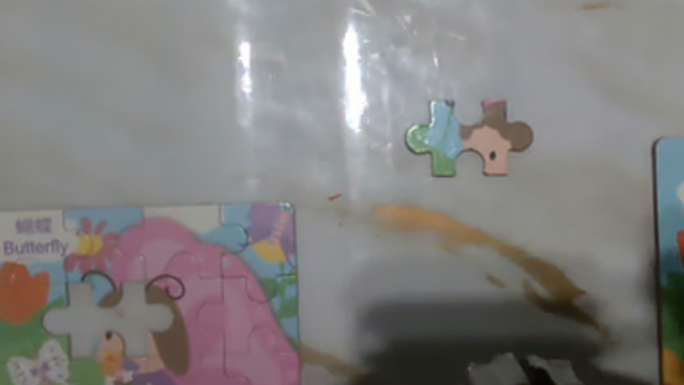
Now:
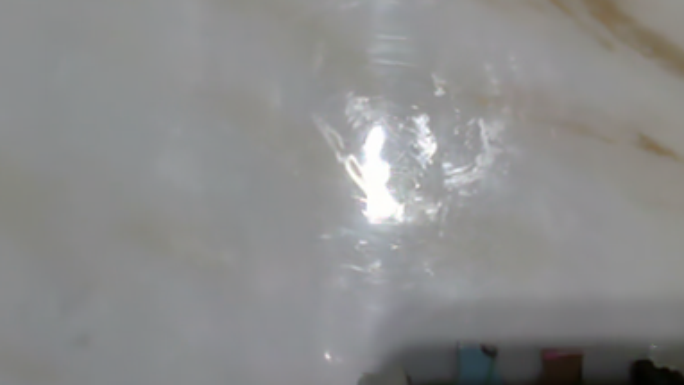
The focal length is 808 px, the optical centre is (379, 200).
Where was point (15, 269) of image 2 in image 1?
[142, 70]
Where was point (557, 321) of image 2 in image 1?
[491, 81]
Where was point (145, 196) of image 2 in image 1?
[222, 18]
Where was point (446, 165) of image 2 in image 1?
out of view
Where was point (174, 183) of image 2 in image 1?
[240, 8]
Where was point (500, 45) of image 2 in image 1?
out of view
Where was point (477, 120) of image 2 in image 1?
out of view
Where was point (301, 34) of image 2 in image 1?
out of view
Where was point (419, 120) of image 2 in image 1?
out of view
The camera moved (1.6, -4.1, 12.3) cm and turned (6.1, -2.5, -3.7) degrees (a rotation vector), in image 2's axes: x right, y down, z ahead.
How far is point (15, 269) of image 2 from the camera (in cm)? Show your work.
Same point in image 1: (142, 70)
Lens distortion: small
Without the rotation = (142, 70) rotated by (-6.1, 2.5, 3.7) degrees = (188, 145)
Shift in x = 188 − 15 = 173 px
Pixels from centre = 188 − 379 = -191 px
Depth = (focal length × move right − pixels from centre × move ahead) / shift = (808 × 1.6 − (-191) × 12.3) / 173 = (1292.8 − (-2349.3)) / 173 = 3642.1 / 173 = 21.1 cm
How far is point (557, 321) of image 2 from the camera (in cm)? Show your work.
Same point in image 1: (491, 81)
Lens distortion: small
Without the rotation = (491, 81) rotated by (-6.1, 2.5, 3.7) degrees = (531, 176)
Shift in y = 176 − 321 = -145 px
Pixels from centre = 176 − 200 = -24 px
Depth = (focal length × move down − pixels from centre × move ahead) / shift = (808 × (-4.1) − (-24) × 12.3) / (-145) = (-3312.8 − (-295.2)) / (-145) = -3017.6 / (-145) = 20.8 cm
